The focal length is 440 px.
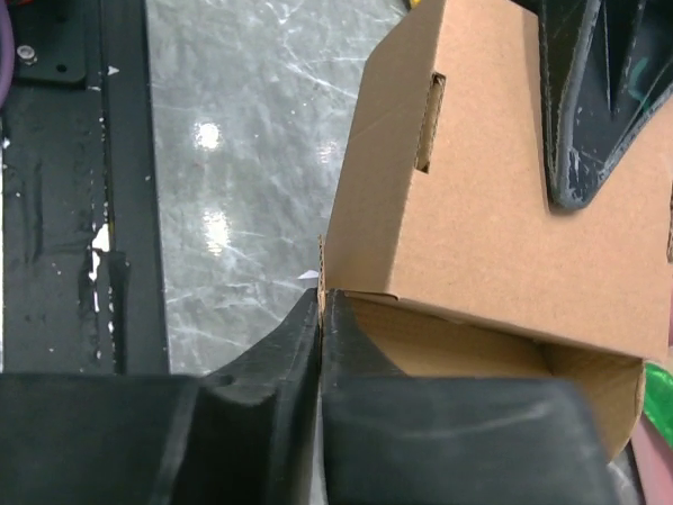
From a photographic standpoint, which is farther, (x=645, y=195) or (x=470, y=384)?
(x=645, y=195)

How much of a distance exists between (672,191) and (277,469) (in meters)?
0.17

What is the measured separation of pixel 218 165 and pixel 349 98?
0.15 metres

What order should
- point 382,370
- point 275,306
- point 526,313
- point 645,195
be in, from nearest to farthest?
point 382,370 → point 526,313 → point 645,195 → point 275,306

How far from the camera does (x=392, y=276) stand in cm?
11.7

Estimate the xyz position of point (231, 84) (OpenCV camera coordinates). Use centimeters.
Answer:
(-9.0, -14.4, 37.5)

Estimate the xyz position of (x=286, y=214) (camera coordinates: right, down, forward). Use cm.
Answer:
(-4.2, -3.2, 37.3)

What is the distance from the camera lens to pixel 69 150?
309mm

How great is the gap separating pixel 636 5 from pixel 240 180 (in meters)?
0.28

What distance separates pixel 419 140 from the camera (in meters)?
0.12

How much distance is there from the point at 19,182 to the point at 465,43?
296 millimetres

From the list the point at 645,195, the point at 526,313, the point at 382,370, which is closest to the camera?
the point at 382,370

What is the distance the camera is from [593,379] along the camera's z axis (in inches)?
6.65

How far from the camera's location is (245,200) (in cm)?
36.0

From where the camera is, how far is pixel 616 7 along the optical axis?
144 millimetres

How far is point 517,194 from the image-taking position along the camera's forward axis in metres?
0.13

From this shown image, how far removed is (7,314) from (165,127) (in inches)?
6.65

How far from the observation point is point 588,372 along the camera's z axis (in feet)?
0.56

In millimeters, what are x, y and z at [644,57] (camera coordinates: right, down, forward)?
(107, -67, 150)

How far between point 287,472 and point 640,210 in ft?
0.49

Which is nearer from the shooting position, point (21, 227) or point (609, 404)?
point (609, 404)

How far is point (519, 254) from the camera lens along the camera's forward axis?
131mm

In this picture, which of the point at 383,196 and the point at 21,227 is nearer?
the point at 383,196
